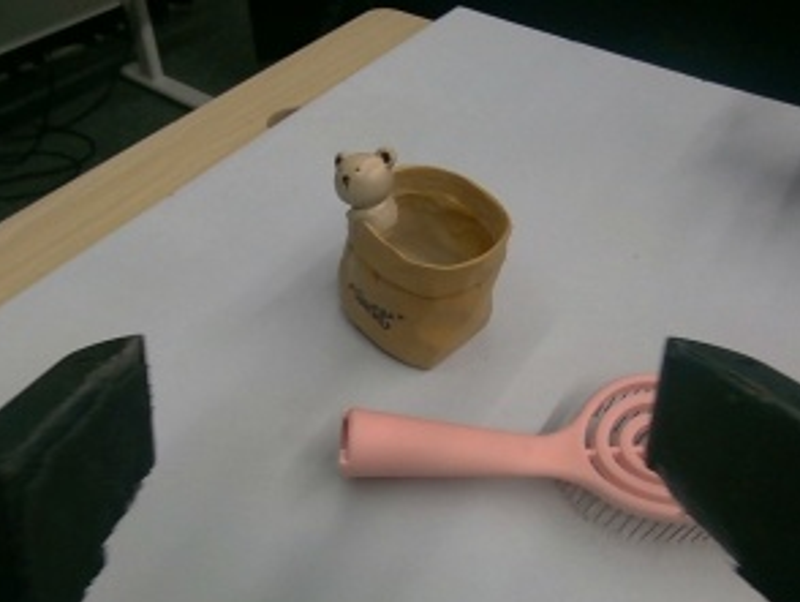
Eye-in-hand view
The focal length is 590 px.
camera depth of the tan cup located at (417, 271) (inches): 10.4
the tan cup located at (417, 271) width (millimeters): 73
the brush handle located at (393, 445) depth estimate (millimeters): 257
